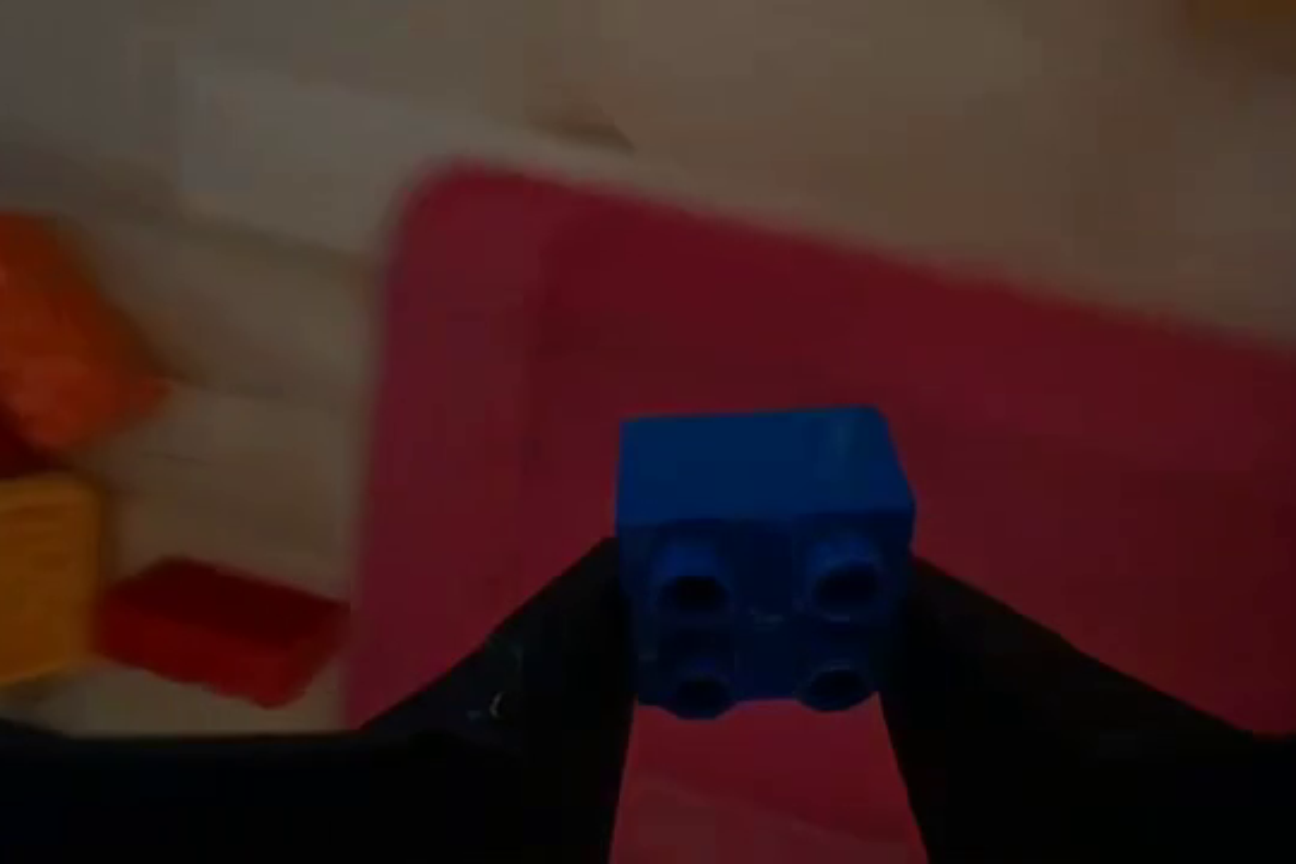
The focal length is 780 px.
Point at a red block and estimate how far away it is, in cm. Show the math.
Location: (236, 634)
Edges: (106, 596), (327, 661)
Size in pixels = sqrt((327 - 106)**2 + (661 - 596)**2) = 230 px
True size ~ 6.7 cm
Distance = focal length * true size / size in pixels = 780 * 6.7 / 230 = 22.7 cm
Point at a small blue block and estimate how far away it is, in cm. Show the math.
Location: (764, 495)
Edges: (622, 570), (907, 555)
Size in pixels = sqrt((907 - 622)**2 + (570 - 555)**2) = 285 px
True size ~ 3.1 cm
Distance = focal length * true size / size in pixels = 780 * 3.1 / 285 = 8.5 cm
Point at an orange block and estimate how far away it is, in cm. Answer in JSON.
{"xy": [22, 322], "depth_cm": 21.9}
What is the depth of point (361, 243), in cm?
21.8
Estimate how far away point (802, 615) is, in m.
0.088
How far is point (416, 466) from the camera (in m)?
0.235
